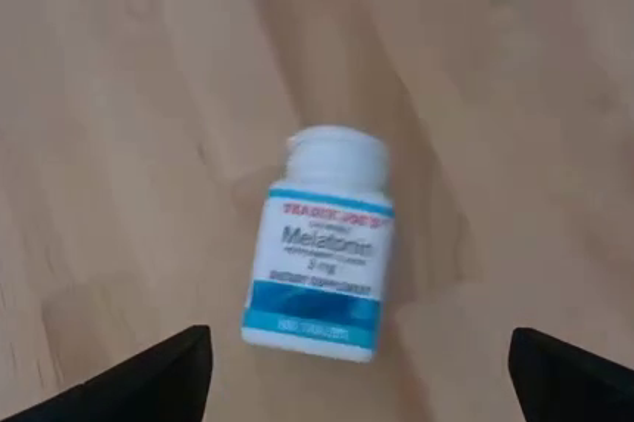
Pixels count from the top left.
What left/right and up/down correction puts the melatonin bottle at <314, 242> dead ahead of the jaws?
You'd go 1.5 cm to the left and 0.8 cm up.
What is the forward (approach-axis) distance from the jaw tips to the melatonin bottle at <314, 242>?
Something like 6.2 cm.
